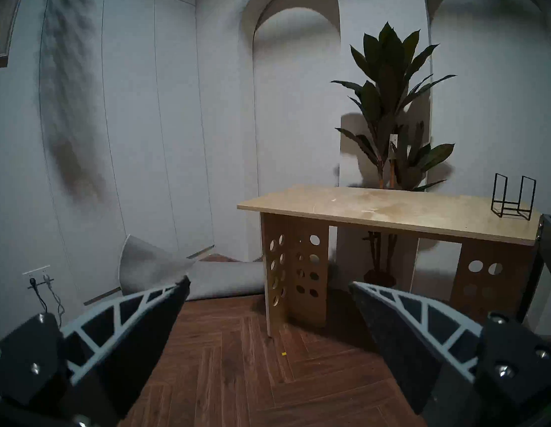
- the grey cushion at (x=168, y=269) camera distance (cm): 166
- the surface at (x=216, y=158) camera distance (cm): 206
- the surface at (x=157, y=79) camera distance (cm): 164
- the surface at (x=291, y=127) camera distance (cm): 183
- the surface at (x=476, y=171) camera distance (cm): 124
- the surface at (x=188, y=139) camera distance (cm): 195
